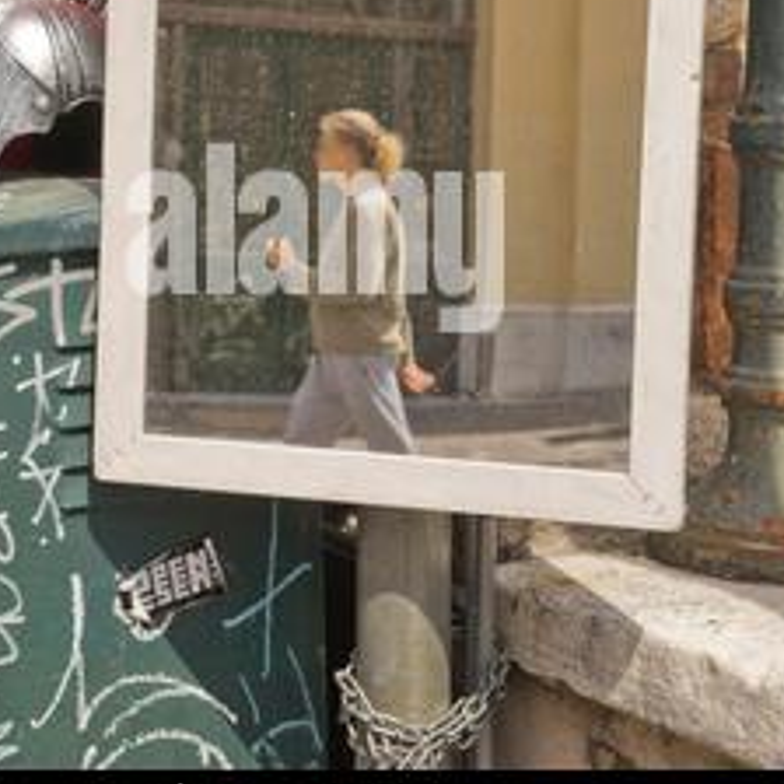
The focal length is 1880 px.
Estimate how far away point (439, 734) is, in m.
2.326
